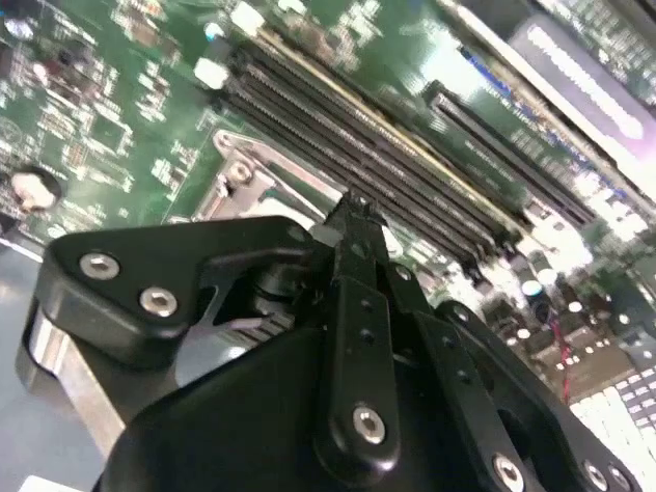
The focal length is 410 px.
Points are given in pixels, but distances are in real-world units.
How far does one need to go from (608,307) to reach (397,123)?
14.7cm

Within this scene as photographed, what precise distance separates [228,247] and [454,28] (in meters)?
0.12

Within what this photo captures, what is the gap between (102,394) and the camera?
6.4 cm

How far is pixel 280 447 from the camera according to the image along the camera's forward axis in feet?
0.20

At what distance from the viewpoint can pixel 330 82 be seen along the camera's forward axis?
0.16 meters

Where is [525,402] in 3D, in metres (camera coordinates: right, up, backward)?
(0.045, -0.036, -0.093)

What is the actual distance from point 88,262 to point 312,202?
12.6cm

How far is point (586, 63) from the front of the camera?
0.09 metres

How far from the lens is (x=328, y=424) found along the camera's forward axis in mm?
61

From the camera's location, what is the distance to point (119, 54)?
16.1 cm

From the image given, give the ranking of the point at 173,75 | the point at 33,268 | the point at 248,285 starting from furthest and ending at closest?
1. the point at 33,268
2. the point at 173,75
3. the point at 248,285

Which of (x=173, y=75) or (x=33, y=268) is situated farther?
(x=33, y=268)

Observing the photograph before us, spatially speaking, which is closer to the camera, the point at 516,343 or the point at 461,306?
the point at 461,306

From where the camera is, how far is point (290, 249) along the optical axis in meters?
0.10

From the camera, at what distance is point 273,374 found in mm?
72

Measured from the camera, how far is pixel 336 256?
115mm

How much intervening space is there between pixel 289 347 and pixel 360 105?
113mm

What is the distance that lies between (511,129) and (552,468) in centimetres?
12.6

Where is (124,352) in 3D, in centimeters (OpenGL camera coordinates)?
(-3.4, -1.8, -6.8)

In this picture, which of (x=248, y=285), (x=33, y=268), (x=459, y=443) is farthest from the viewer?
(x=33, y=268)

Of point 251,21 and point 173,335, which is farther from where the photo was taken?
point 251,21

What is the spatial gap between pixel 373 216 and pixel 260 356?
0.09 m

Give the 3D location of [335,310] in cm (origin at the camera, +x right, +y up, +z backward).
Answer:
(0.2, -1.4, -8.8)
